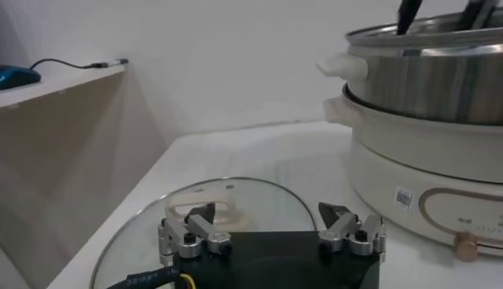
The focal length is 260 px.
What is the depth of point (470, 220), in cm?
24.3
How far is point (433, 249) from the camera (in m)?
0.28
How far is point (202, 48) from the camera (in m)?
0.63
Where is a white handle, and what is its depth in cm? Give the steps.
Location: (341, 115)
Edges: (325, 117), (354, 109)
Apparent size = √((354 - 325)² + (117 - 109)²) = 30 px
Physical size ≈ 3.9 cm
Depth = focal length × physical size / apparent size = 260 × 3.9 / 30 = 33.8 cm
